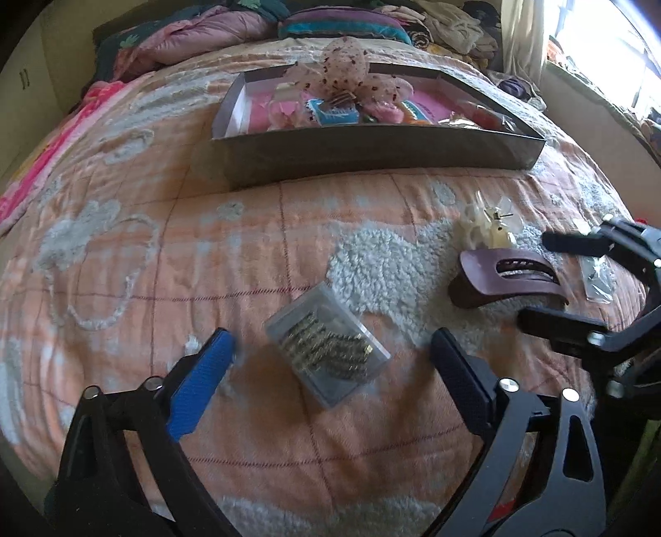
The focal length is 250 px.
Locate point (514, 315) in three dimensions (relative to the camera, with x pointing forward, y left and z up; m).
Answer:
(0.116, -0.107, -0.030)

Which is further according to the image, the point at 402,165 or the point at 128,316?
the point at 402,165

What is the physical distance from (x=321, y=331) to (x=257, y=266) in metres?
0.053

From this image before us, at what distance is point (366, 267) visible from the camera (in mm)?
129

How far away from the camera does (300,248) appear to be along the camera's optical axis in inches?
5.22

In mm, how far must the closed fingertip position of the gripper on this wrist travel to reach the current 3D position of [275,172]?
104

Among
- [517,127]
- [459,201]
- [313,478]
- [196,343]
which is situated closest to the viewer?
[313,478]

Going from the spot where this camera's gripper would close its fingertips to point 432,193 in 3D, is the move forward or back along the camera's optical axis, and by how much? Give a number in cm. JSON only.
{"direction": "forward", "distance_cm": 3.2}

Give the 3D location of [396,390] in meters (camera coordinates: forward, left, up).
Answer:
(0.099, -0.029, -0.056)

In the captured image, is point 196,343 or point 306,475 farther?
point 196,343

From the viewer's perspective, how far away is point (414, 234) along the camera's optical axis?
0.143 metres

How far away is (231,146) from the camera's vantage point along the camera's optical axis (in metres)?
0.134

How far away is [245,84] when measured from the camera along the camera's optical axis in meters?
0.264

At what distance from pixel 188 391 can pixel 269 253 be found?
8.0 cm

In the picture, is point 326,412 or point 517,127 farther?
point 517,127

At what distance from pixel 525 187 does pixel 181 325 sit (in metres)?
0.282

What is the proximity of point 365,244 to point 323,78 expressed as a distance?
0.143m

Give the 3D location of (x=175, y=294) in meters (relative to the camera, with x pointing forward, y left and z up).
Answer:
(0.115, 0.081, -0.017)

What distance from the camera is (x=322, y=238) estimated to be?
0.136 meters

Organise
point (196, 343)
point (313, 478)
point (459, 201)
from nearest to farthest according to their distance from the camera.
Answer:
point (313, 478) → point (196, 343) → point (459, 201)

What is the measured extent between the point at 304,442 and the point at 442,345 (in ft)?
0.235

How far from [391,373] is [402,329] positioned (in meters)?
0.022

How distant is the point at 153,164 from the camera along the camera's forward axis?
0.600 feet

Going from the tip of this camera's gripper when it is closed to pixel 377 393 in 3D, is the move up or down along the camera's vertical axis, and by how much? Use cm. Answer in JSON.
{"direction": "down", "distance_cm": 2.1}

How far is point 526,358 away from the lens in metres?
0.102

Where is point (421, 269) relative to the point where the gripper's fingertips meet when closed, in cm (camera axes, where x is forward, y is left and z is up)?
(0.1, -4.9, 3.2)

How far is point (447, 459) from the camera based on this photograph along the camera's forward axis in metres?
0.081
